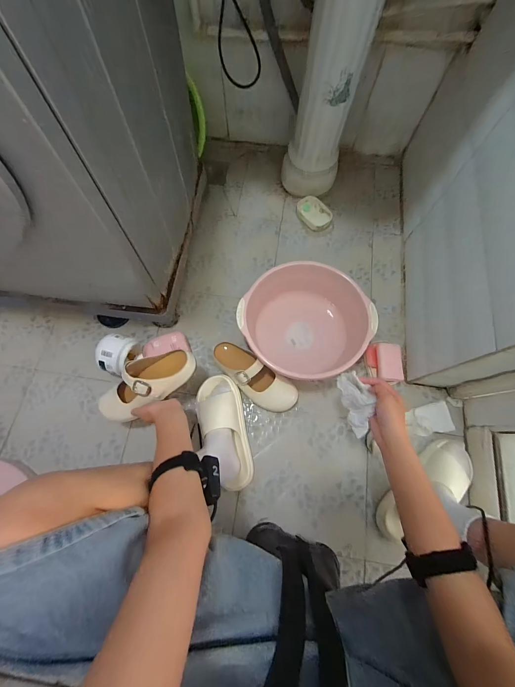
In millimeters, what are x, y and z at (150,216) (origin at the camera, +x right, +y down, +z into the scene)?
(-220, -261, 565)

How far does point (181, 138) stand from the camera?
0.670 m

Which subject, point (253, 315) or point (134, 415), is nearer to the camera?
point (134, 415)

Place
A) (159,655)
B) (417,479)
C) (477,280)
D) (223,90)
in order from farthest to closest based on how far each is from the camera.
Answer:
(223,90) → (477,280) → (417,479) → (159,655)

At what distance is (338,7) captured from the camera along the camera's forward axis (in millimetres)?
523

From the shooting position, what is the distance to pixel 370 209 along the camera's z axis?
96.0cm

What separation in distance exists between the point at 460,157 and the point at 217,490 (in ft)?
2.921

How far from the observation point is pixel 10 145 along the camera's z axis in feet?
1.046

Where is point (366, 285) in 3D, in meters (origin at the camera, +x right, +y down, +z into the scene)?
(0.339, -0.178, 0.850)

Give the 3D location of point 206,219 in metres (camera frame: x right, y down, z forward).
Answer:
(-0.169, -0.414, 0.917)

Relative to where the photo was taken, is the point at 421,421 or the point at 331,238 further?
the point at 331,238

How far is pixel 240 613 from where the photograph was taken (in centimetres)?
32.3

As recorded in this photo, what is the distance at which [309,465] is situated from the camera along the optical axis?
0.682 meters

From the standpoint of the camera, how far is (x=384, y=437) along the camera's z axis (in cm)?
44.7

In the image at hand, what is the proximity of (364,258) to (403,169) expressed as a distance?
41.3 centimetres

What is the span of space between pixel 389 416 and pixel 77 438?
731 mm

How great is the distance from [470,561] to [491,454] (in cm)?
40.3

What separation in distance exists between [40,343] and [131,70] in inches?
27.11

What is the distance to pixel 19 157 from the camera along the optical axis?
33.2 cm

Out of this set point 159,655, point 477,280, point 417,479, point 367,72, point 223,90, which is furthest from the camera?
point 223,90

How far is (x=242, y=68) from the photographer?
0.770 metres

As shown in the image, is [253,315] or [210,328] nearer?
[253,315]

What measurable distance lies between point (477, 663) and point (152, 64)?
0.930 metres
